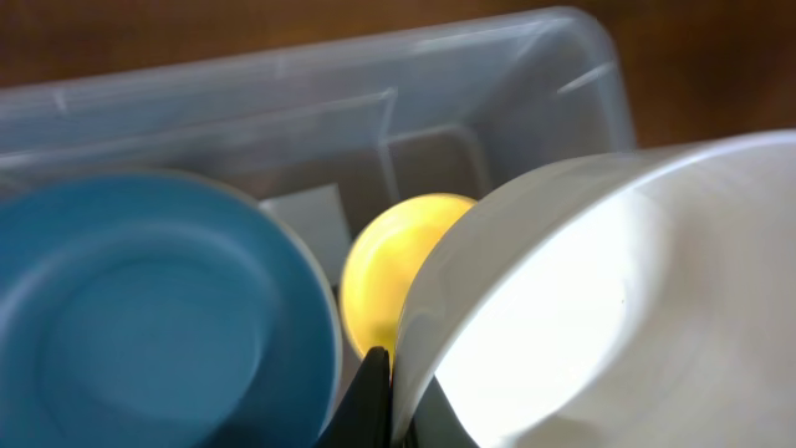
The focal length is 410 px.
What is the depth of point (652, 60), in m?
0.363
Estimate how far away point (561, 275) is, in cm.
12.6
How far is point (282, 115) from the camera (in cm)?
20.9
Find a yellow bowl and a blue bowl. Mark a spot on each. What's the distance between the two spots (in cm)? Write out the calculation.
Yellow bowl: at (399, 238), depth ≈ 26.2 cm
Blue bowl: at (169, 329), depth ≈ 24.9 cm
Gap in the image plane ≈ 15.3 cm
Depth gap = 26.2 − 24.9 = 1.3 cm
Total distance = √(gap in the image plane² + depth gap²) = √(15.3² + 1.3²) = 15.4 cm
